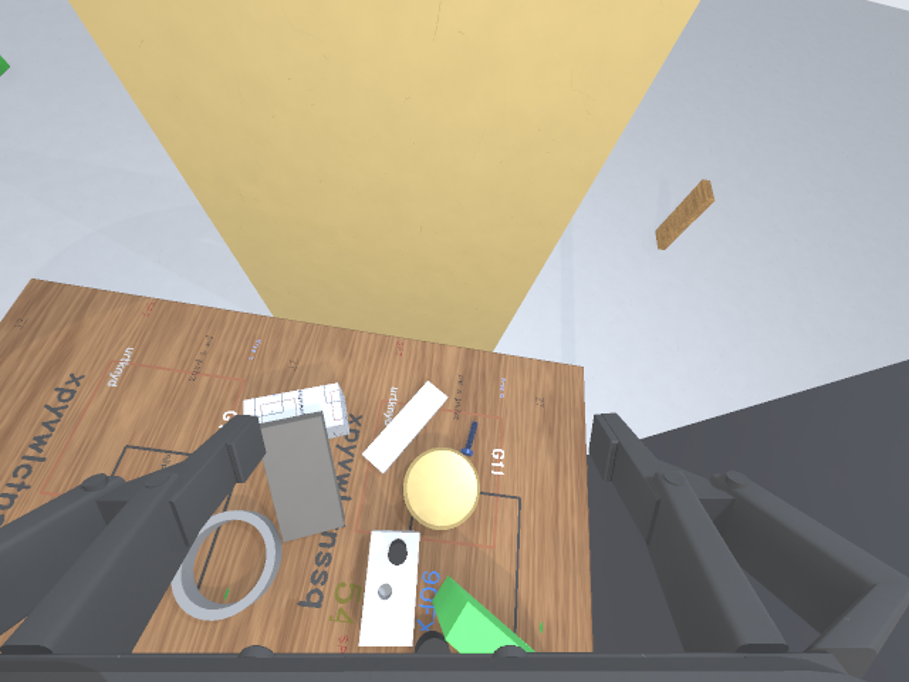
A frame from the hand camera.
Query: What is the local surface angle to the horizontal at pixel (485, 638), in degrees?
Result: 0 degrees.
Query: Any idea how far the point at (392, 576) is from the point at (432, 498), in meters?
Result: 0.08 metres.
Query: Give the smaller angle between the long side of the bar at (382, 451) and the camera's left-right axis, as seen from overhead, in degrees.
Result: 51 degrees.
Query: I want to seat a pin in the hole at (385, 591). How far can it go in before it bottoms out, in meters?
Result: 0.02 metres.
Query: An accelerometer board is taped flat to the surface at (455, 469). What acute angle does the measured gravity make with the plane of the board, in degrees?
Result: 90 degrees.
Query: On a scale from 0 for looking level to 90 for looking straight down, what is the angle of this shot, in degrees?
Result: 65 degrees.
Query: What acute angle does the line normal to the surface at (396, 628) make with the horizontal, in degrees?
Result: 90 degrees.
